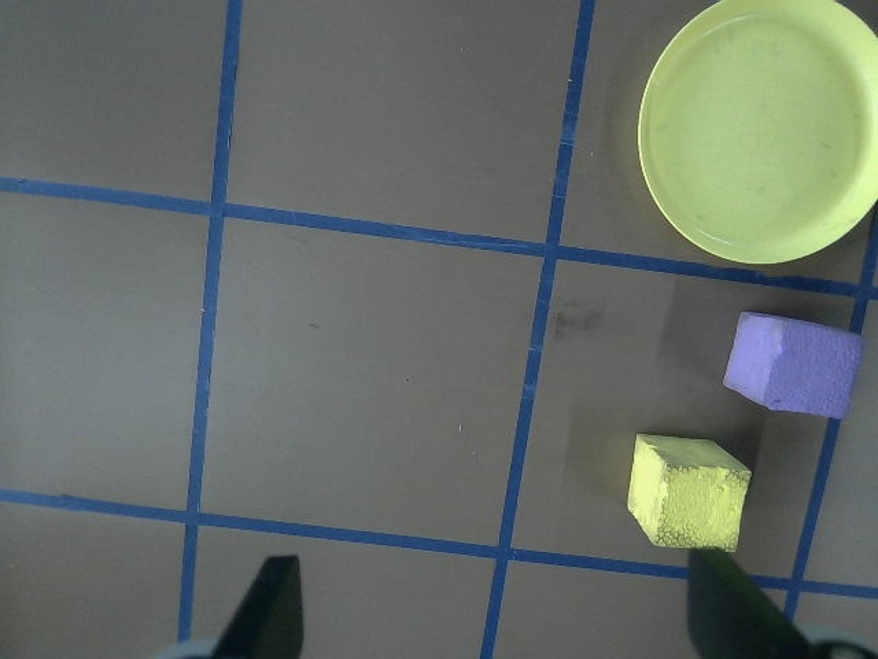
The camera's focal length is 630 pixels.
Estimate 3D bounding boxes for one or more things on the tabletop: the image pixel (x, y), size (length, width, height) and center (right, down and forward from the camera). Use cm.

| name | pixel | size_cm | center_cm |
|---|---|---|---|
| purple cube | [777, 363] | [6.3, 6.0, 6.1] | [24.3, 2.1, 44.4] |

